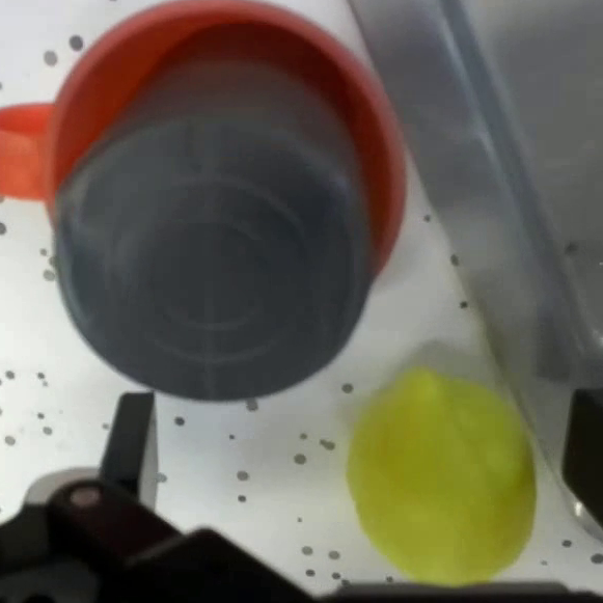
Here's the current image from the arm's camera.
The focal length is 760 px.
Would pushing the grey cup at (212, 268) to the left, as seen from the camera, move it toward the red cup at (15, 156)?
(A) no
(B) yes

(B)

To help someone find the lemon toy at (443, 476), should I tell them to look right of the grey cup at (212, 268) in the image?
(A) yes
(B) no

(A)

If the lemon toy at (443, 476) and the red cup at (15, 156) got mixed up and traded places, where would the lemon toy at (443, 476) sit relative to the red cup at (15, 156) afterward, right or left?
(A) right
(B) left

(B)

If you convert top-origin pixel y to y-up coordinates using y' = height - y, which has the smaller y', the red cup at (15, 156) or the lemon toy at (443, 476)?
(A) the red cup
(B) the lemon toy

(B)

